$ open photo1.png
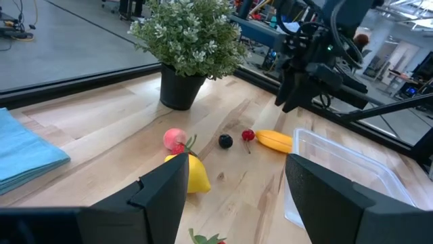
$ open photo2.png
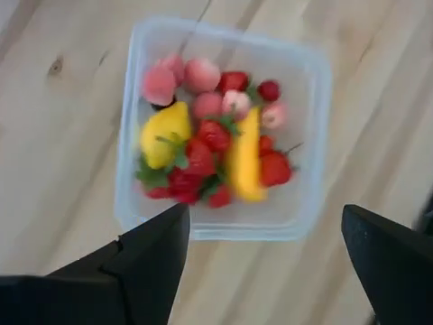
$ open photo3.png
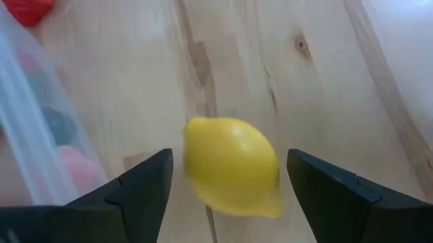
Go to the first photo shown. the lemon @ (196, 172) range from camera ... 26.7 cm
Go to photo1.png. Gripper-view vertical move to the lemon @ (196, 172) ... down
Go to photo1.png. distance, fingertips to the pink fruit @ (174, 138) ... 24.0 cm
